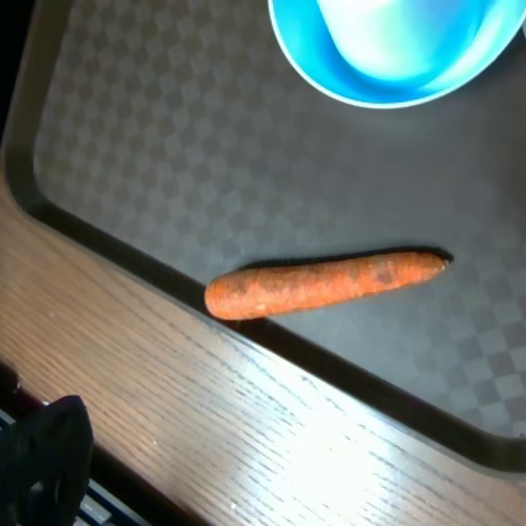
Please give the three-axis offset from the jaws to the white cup located at [399, 37]. I need it in cm. Use signs: + is right and down and forward.
[+3.7, -7.4, +14.7]
Operator question: is the small pale-blue cup located at [370, 81] to the gripper's left in this view? Write 1 for yes and 0 for no.
0
Looking at the image, does the carrot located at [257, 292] sit to the right of the end effector? Write 1 for yes and 0 for no.
0
Distance from the jaw tips to the small pale-blue cup located at [370, 81] along the approach axis in cm?
18.0
Quick check: fingertips to the carrot, along the approach axis, how far in cm?
15.6
